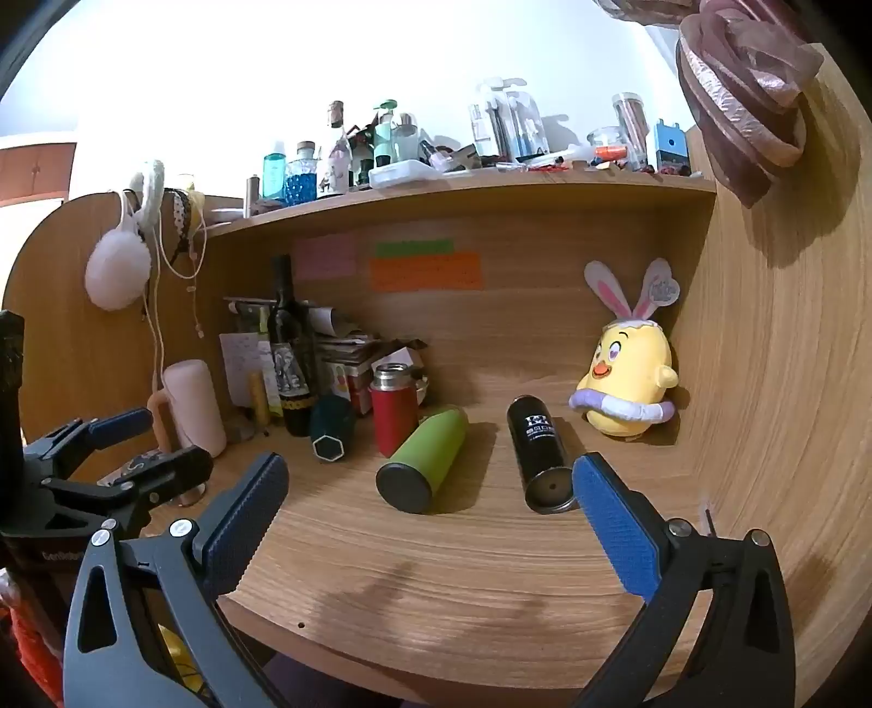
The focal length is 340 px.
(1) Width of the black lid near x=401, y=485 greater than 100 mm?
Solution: no
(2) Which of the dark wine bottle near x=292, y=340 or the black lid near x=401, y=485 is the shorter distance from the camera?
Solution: the black lid
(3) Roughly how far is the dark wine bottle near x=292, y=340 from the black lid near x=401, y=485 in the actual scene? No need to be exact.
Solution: around 28 cm
